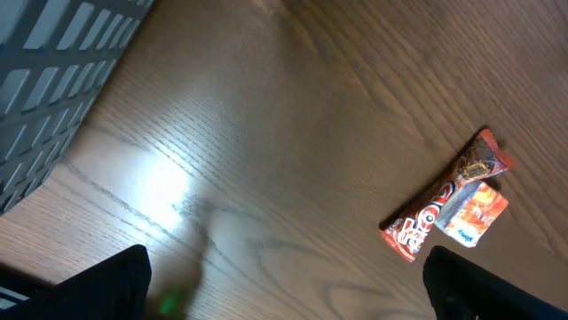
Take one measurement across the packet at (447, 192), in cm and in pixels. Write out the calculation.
True span ≈ 17.1 cm
Opposite edges: (391, 246), (497, 145)
Span in the image = sqrt((497 - 391)^2 + (246 - 145)^2) = 146 px
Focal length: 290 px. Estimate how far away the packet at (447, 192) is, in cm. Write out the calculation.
Distance = focal length * true span / span in the image = 290 * 17.1 / 146 = 34.0 cm
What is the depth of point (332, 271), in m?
0.376
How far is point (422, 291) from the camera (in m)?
0.407
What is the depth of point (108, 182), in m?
0.302
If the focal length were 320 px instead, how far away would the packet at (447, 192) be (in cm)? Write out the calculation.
Distance = focal length * true span / span in the image = 320 * 17.1 / 146 = 37.5 cm
